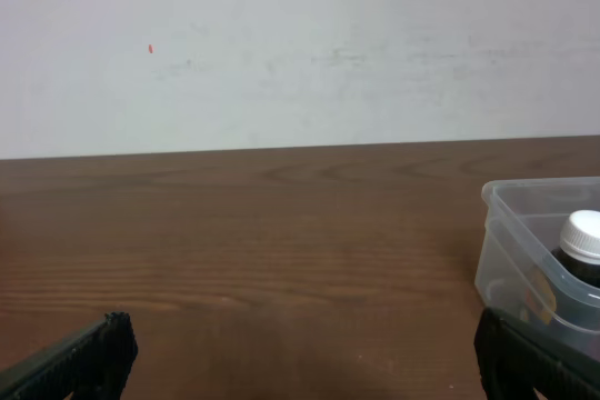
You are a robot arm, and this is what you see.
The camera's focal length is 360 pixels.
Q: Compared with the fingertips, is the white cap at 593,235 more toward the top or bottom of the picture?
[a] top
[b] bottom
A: a
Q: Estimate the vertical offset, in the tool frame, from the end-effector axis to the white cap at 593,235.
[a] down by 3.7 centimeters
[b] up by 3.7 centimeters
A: a
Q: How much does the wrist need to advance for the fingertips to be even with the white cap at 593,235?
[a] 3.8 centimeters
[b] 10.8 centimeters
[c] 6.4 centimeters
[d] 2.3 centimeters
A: b
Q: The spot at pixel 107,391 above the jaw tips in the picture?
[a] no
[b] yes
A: a
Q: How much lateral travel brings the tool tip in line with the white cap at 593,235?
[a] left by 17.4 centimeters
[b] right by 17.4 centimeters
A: b
